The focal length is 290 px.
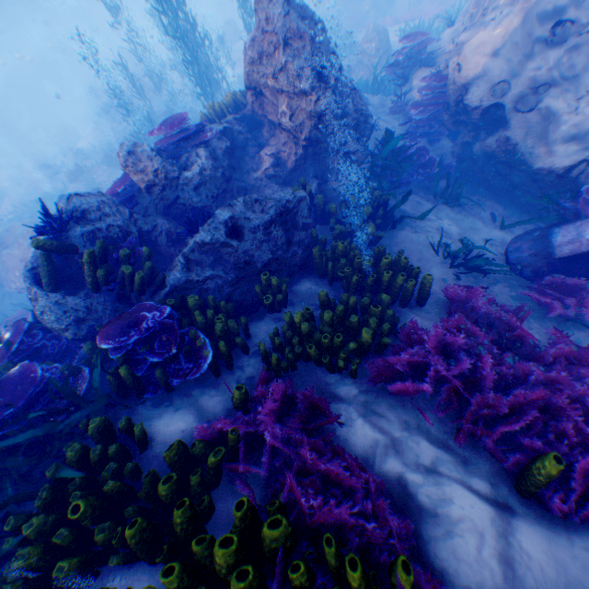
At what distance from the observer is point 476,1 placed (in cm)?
930

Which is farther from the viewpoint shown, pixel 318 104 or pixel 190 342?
pixel 318 104

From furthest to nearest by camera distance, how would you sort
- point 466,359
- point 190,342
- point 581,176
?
point 581,176 > point 190,342 > point 466,359

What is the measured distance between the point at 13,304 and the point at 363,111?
13.6m

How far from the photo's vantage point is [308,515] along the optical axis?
2.40 metres

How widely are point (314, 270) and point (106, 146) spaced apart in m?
24.5

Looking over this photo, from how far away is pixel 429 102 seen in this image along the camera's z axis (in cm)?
834

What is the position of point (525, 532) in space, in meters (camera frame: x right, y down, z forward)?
(1.90, 1.96, 2.42)

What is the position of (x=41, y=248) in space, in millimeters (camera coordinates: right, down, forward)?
(-3622, -653, 4223)

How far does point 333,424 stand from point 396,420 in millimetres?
736

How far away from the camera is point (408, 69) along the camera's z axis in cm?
974

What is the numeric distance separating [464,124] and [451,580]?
29.5 ft

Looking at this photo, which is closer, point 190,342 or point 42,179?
point 190,342

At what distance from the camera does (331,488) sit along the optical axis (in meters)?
2.60

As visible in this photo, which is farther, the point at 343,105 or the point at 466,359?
the point at 343,105

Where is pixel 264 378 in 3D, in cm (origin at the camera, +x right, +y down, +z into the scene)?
(-39, 109, 381)

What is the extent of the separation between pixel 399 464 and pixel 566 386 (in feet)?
6.23

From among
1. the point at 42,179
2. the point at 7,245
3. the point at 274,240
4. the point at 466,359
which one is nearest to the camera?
the point at 466,359

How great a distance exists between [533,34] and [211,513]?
9.98 metres

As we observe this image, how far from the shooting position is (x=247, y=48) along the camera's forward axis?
6.32m

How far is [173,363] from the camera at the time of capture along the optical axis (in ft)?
13.2

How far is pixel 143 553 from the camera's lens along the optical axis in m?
2.34

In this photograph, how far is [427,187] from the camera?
27.0 ft
